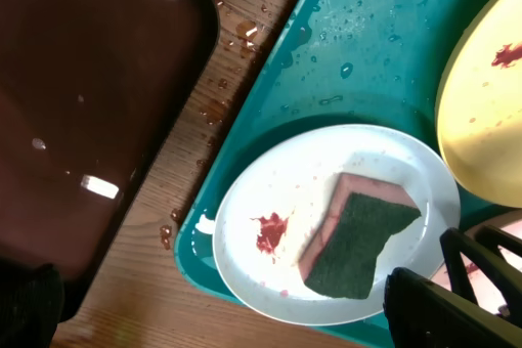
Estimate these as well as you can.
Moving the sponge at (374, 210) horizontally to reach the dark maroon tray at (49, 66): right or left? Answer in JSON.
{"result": "left"}
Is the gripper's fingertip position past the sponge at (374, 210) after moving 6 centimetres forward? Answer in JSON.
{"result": false}
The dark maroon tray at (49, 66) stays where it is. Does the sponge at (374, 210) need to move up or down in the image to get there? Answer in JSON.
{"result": "up"}
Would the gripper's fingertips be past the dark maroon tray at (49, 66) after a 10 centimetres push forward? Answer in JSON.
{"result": false}
